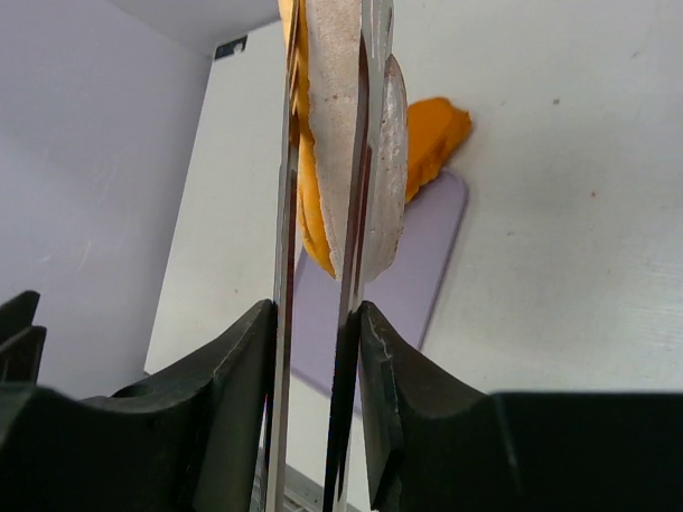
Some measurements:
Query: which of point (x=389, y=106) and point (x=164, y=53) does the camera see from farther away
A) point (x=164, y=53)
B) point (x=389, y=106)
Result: A) point (x=164, y=53)
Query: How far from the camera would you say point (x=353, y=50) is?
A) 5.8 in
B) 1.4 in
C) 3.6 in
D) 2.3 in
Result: A) 5.8 in
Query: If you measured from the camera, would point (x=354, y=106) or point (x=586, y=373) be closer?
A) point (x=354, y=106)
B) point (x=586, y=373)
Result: A) point (x=354, y=106)
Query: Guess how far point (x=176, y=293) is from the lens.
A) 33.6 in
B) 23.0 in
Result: A) 33.6 in
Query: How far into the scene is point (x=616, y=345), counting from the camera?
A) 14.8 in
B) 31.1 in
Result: A) 14.8 in
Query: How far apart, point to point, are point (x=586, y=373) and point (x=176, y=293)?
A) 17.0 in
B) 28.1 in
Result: B) 28.1 in
